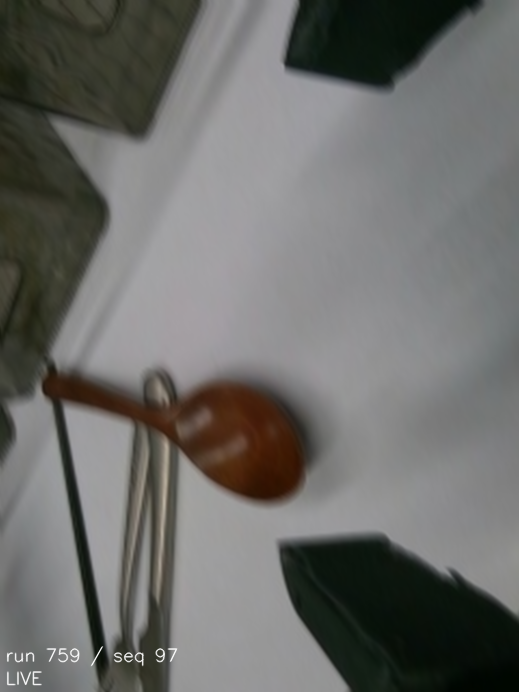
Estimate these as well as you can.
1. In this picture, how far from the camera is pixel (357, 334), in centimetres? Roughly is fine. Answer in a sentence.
It's roughly 15 cm from the lens.
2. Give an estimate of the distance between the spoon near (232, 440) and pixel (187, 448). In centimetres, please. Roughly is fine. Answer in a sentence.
That's roughly 2 cm.
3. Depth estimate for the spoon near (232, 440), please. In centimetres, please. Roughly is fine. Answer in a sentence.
Its depth is about 17 cm.
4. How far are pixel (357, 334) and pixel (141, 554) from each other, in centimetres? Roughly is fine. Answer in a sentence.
They're about 16 cm apart.
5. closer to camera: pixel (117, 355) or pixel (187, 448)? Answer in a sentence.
Pixel (187, 448) sits closer.
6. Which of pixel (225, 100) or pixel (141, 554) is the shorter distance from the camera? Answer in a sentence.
It's pixel (225, 100).
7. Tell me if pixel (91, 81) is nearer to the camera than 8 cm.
No.
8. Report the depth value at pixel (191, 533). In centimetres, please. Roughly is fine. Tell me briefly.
Roughly 21 cm.
